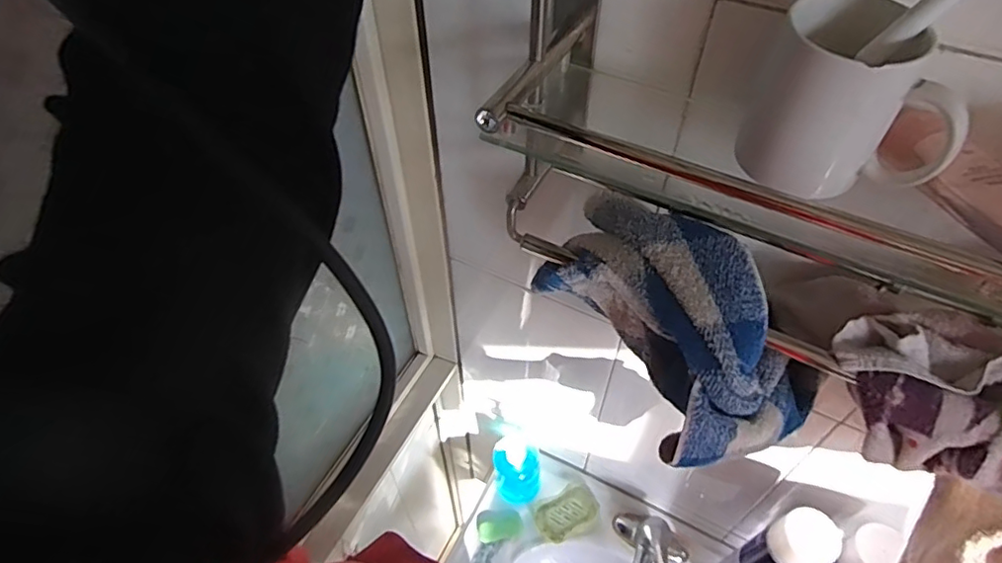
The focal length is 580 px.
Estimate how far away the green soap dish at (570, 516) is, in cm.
99.4
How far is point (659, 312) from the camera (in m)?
0.408
